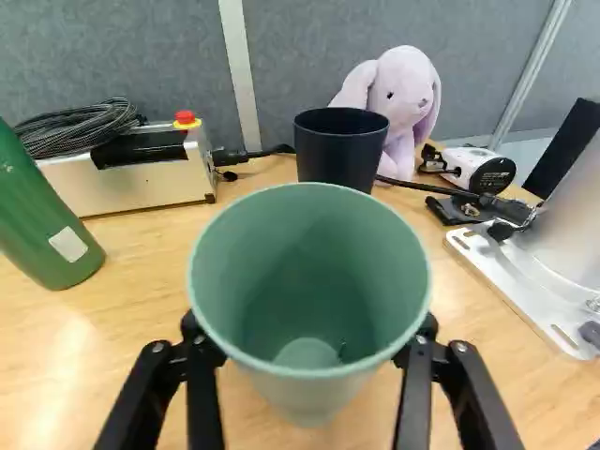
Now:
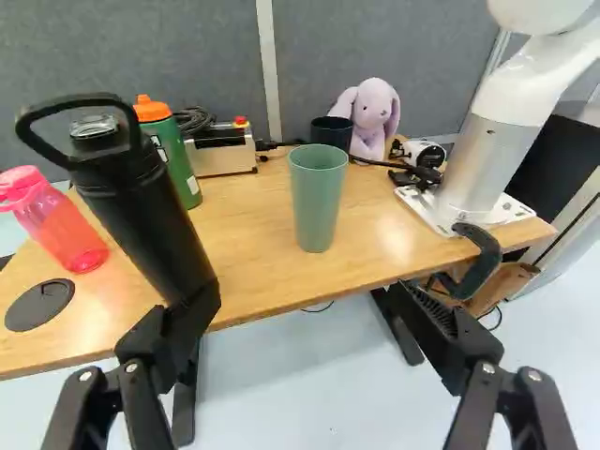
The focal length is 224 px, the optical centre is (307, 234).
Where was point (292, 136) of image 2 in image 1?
[275, 141]
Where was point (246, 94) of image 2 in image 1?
[200, 77]
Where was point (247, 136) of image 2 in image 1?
[189, 145]
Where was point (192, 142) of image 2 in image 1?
[88, 158]
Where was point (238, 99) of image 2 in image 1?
[189, 86]
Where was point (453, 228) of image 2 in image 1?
[583, 335]
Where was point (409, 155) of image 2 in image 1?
[456, 170]
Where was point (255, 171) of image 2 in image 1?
[211, 199]
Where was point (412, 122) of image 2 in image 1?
[440, 119]
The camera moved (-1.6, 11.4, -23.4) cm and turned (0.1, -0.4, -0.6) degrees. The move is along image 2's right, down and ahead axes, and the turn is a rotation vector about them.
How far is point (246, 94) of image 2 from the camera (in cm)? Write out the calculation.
Match in image 1: (200, 77)
Lens distortion: small
Without the rotation = (200, 77) rotated by (-0.1, 0.4, 0.6) degrees = (204, 77)
Parallax in x = 204 - 246 = -42 px
Pixels from centre = 204 - 307 = -103 px
Depth = (focal length * move right - pixels from centre * move ahead) / parallax = (224 * (-1.6) - (-103) * (-23.4)) / (-42) = (-358.4 - 2410.2) / (-42) = -2768.6 / (-42) = 65.9 cm
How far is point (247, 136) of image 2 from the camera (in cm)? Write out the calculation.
Match in image 1: (189, 145)
Lens distortion: small
Without the rotation = (189, 145) rotated by (-0.1, 0.4, 0.6) degrees = (192, 145)
Parallax in x = 192 - 247 = -55 px
Pixels from centre = 192 - 307 = -115 px
Depth = (focal length * move right - pixels from centre * move ahead) / parallax = (224 * (-1.6) - (-115) * (-23.4)) / (-55) = (-358.4 - 2691) / (-55) = -3049.4 / (-55) = 55.4 cm
